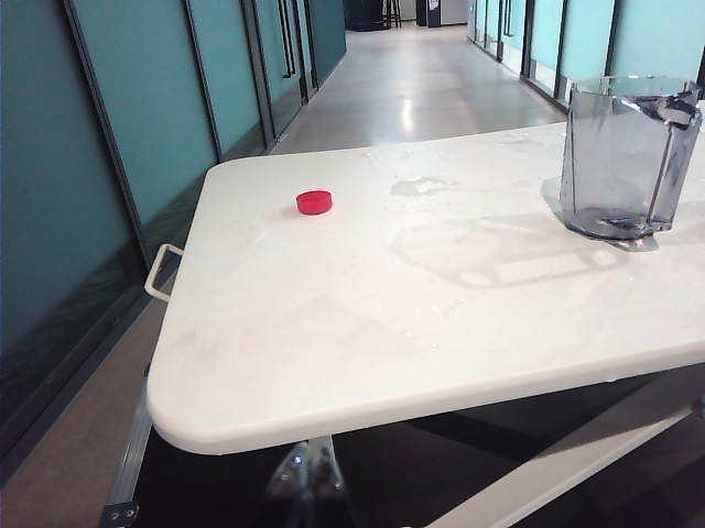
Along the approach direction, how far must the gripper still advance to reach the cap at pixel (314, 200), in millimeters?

The remaining forward travel before the fingers are even with the cap at pixel (314, 200) is 362 millimeters.

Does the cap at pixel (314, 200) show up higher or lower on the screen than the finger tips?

In the picture, the cap at pixel (314, 200) appears higher than the finger tips.

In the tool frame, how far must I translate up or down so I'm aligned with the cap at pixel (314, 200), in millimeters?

The gripper's vertical error to the cap at pixel (314, 200), expressed in its own frame, is 90 millimeters down.

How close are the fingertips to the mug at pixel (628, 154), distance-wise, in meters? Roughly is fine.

From the end effector fingertips to the mug at pixel (628, 154) it is 0.31 meters.

